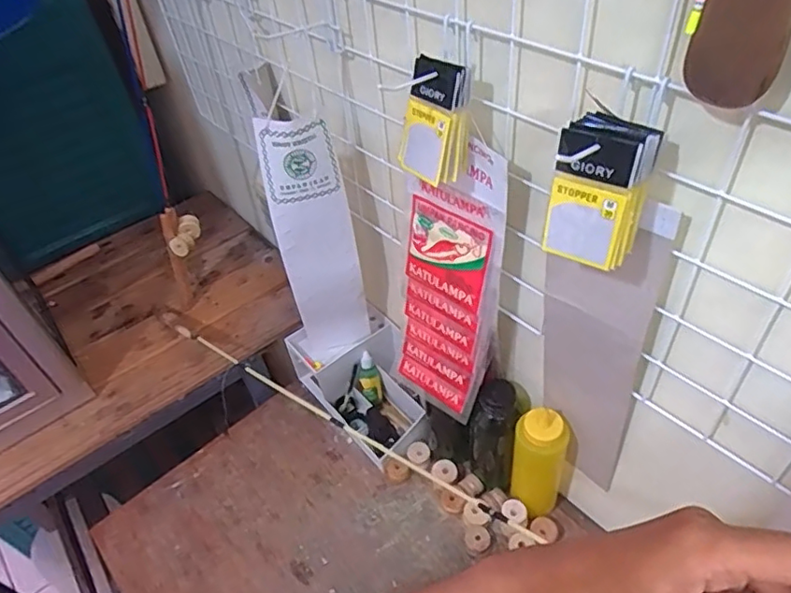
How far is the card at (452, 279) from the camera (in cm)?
63.0
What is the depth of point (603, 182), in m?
0.382
